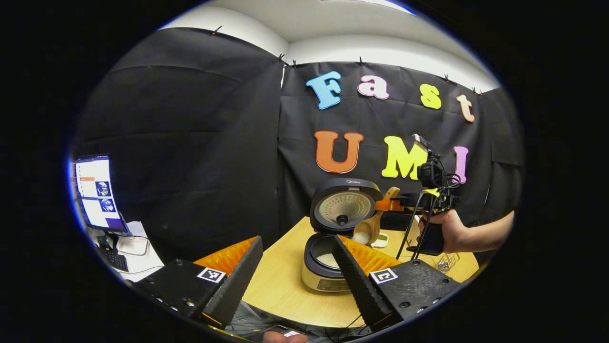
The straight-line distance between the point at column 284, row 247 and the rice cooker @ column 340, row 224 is 27.6 cm.
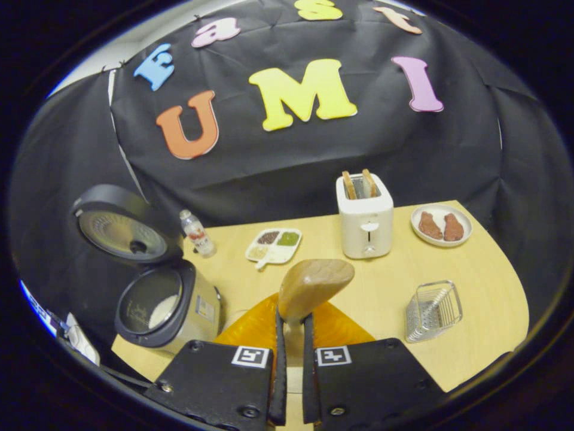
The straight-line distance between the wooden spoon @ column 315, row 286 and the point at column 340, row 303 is 35.8 cm.
